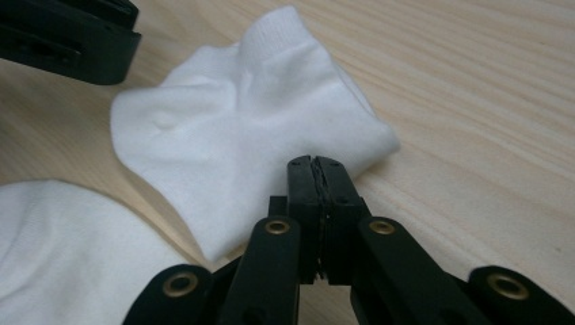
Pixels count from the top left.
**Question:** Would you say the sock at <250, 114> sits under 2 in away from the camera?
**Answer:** No

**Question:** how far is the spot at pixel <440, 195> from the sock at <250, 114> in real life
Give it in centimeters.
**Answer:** 7.8

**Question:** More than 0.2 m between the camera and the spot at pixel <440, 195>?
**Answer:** No

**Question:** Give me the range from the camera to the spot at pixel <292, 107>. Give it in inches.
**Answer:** 3.8

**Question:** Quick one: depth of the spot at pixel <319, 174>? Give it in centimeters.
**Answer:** 8.3

